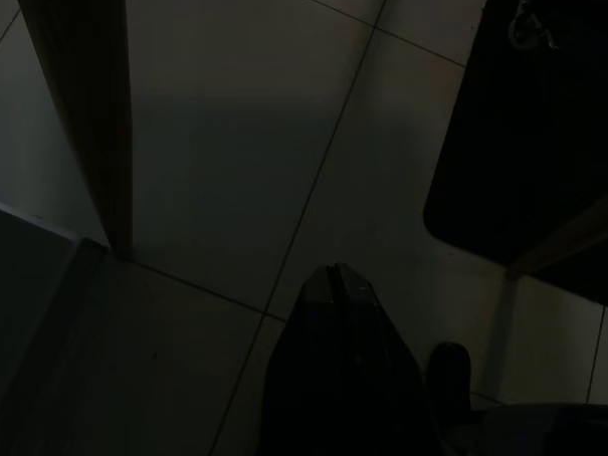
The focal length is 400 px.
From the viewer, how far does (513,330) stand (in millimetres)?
664

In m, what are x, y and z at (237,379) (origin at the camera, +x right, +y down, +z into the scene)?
(-0.099, 0.224, 0.592)

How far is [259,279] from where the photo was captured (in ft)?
2.048

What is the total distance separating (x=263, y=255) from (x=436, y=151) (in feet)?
1.190

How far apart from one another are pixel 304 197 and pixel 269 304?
0.600ft

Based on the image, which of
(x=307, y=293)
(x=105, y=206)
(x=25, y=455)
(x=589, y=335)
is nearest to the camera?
(x=307, y=293)

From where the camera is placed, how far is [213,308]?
0.605 metres

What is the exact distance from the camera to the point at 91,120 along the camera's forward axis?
0.872 ft

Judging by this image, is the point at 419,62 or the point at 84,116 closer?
the point at 84,116

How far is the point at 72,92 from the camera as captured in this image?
0.238m

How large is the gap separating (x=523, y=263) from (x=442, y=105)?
31.7 centimetres

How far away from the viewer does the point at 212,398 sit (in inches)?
22.93

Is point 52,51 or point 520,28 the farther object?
point 520,28

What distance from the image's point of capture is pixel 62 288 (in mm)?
492

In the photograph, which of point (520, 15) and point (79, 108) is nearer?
point (79, 108)

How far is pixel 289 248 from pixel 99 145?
15.03 inches

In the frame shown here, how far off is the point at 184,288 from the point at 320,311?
56.1 centimetres

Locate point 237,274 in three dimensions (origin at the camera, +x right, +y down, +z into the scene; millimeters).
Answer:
(-103, 72, 621)

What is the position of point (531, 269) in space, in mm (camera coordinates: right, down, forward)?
(364, 67, 641)

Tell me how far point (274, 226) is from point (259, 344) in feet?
0.602

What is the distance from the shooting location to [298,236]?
649mm

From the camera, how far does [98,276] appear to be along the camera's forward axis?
0.584 meters

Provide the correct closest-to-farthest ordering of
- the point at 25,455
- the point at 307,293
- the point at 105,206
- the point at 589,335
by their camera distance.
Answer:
1. the point at 307,293
2. the point at 105,206
3. the point at 25,455
4. the point at 589,335
